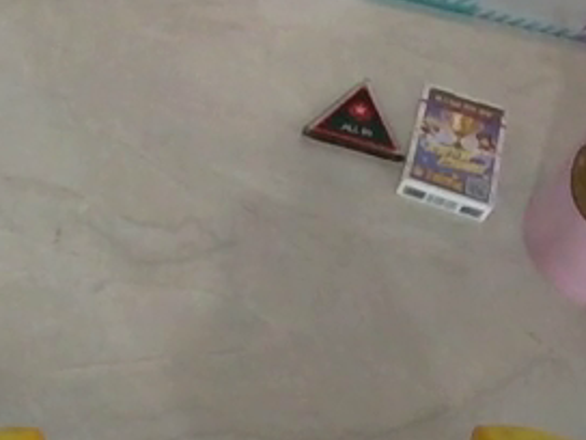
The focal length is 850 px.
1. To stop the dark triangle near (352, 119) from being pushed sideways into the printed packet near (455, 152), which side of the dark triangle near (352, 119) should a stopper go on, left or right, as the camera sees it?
Right
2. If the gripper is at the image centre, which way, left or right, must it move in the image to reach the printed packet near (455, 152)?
Right
